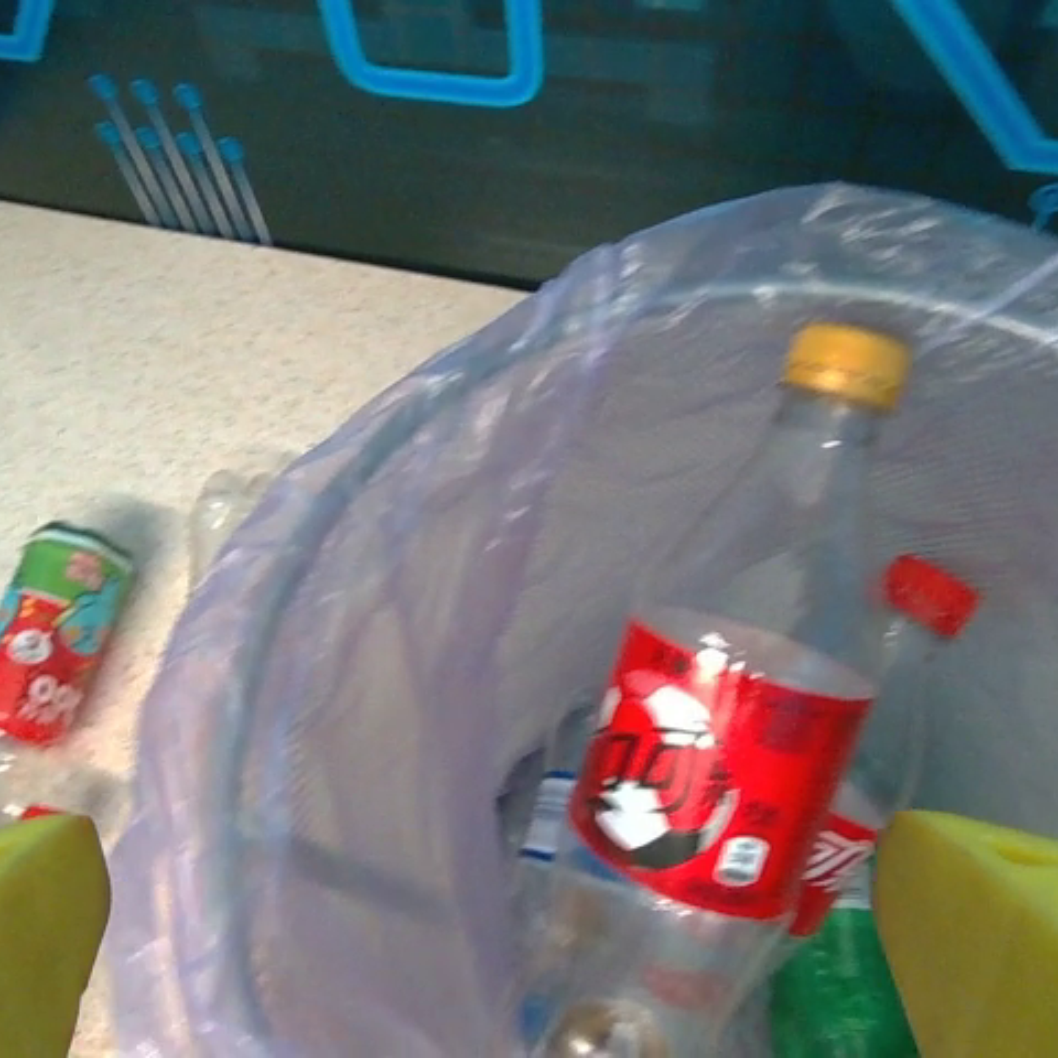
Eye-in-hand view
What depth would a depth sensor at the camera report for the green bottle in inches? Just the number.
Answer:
13.8
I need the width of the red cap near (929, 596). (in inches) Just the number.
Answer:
0.8
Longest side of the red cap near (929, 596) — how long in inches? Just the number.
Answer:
1.2
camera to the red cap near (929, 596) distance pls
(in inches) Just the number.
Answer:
11.3
